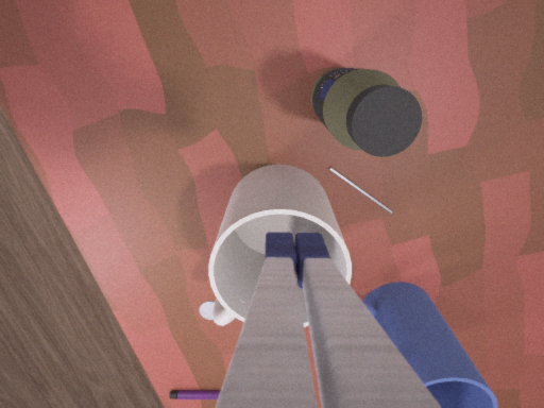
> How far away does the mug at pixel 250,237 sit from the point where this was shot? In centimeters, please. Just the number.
30
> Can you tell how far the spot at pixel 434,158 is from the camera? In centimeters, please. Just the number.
28
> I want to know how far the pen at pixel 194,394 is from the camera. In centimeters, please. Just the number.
38
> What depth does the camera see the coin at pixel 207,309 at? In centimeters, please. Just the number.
34
